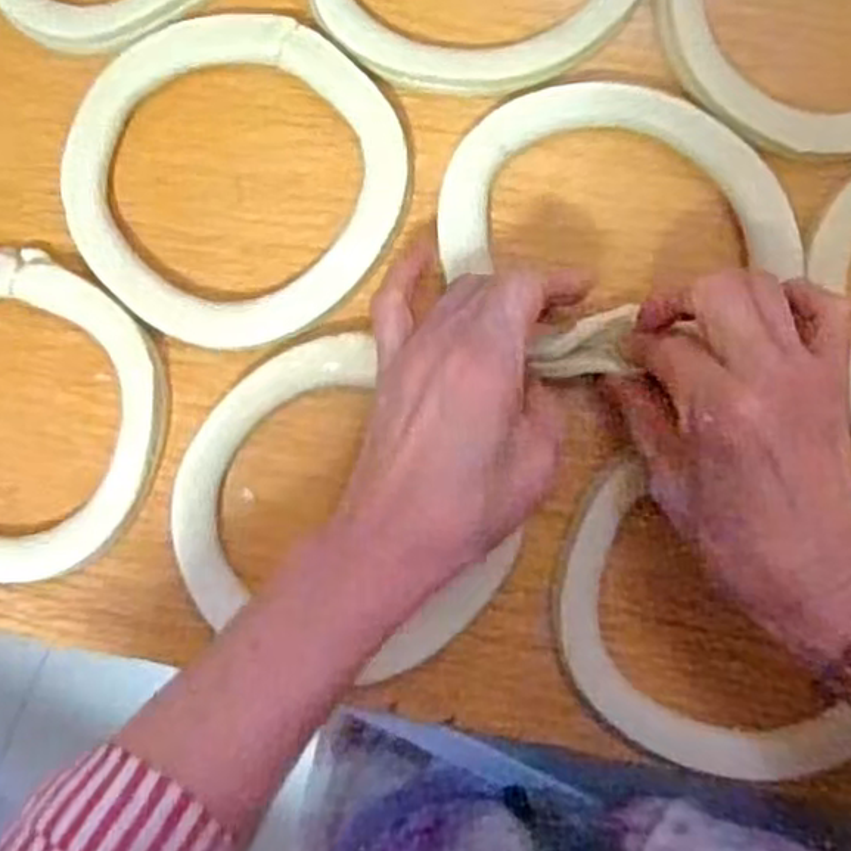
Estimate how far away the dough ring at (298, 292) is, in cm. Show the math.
Edges: (59, 181), (410, 181)
Physical span ≈ 15.9 cm
Span in pixels = 410 - 59 = 351 px
Focal length ≈ 980 px
Depth = focal length × physical span / span in pixels = 980 × 15.9 / 351 = 44.4 cm
